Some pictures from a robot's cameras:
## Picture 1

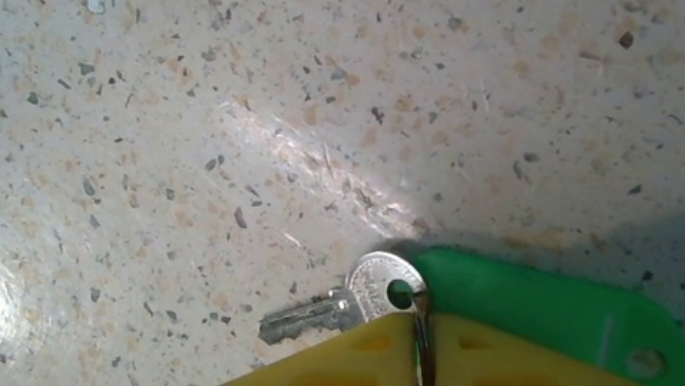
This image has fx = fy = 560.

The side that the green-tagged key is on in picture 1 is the right.
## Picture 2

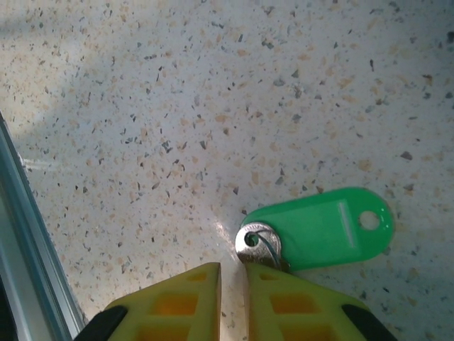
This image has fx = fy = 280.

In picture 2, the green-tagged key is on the right.
